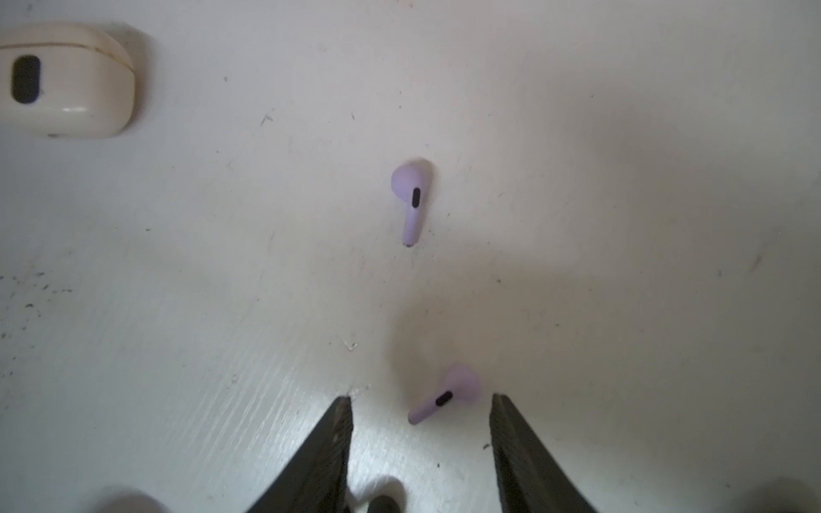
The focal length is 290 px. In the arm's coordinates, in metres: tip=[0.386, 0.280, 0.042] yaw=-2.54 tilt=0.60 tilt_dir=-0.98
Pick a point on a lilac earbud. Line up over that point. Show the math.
Lilac earbud: pixel (460, 385)
Spot straight below the gripper: (417, 383)
Offset right in the picture ≈ 0.017 m
Offset up in the picture ≈ -0.001 m
Picture right, in the arm's axes = (cos(yaw), sin(yaw)) = (cos(-2.54), sin(-2.54)) = (-0.824, -0.566)
Picture up, in the arm's axes = (-sin(yaw), cos(yaw)) = (0.566, -0.824)
Move = offset right × picture right + offset up × picture up = 0.017 × (-0.824, -0.566) + (-0.001) × (0.566, -0.824) = (-0.015, -0.009) m
New position = tip + move = (0.386, 0.280) + (-0.015, -0.009) = (0.371, 0.271) m
Length of the move = √((-0.015)² + (-0.009)²) = 0.017 m
Already lined up (within 0.02 m)? 0.017 < 0.02, so yes
